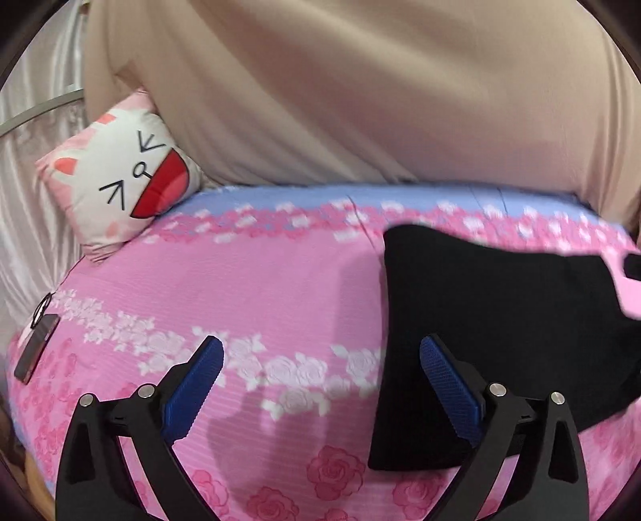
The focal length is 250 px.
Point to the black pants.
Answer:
(501, 321)

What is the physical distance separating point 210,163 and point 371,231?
0.428m

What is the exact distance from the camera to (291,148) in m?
0.446

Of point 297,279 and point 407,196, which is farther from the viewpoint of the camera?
point 407,196

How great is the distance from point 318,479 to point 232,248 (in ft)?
1.018

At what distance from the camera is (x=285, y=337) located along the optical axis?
8.33 inches

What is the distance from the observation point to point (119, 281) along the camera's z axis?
0.307 metres

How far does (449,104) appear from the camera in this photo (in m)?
0.294

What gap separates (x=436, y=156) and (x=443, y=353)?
420mm

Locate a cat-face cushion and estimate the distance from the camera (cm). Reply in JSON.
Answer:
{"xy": [124, 184], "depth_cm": 37.3}

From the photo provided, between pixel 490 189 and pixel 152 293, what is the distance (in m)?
0.631

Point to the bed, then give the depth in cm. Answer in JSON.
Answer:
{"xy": [261, 281], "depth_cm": 27.8}

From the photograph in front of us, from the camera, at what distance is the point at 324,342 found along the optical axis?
0.204m

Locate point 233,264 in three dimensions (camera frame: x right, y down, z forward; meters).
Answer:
(-0.116, -0.008, 0.311)

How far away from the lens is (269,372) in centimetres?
18.5

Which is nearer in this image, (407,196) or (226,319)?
(226,319)

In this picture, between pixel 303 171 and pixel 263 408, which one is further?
pixel 303 171

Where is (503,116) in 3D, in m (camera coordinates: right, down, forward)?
(0.316, -0.269, 0.279)

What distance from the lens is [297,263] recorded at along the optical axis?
0.297m

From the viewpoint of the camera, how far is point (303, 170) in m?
0.484
